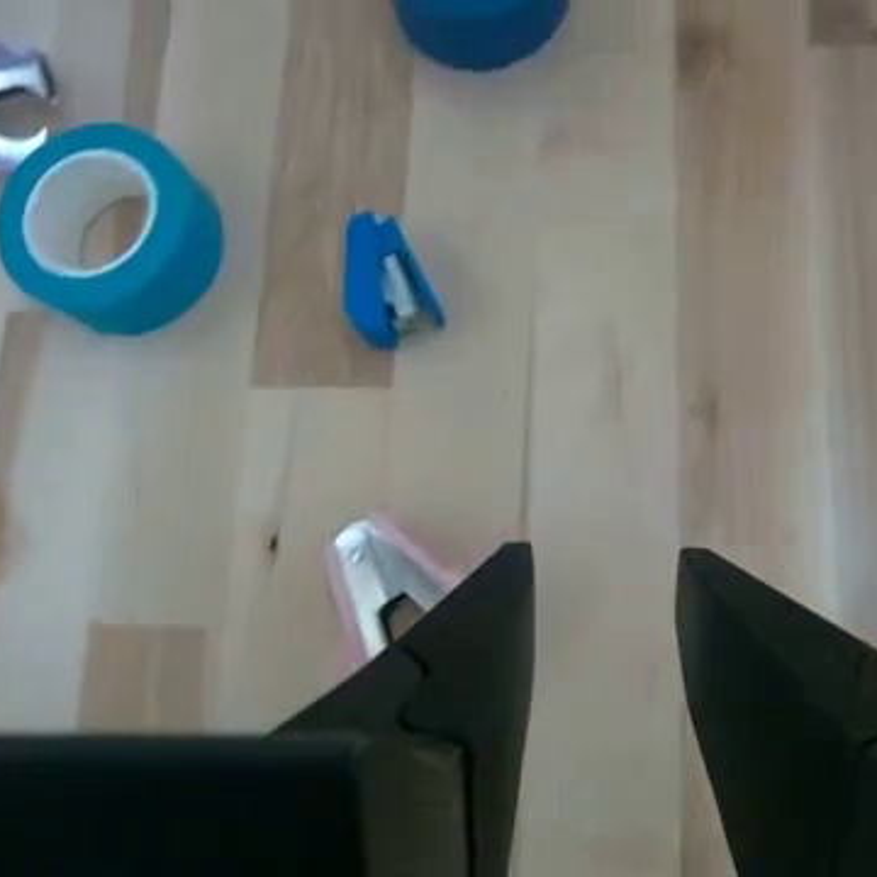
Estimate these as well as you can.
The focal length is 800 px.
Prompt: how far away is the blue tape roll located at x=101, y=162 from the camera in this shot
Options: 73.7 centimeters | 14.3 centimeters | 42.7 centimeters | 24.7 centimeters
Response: 24.7 centimeters

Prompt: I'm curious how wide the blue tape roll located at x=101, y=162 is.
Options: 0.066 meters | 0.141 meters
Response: 0.066 meters

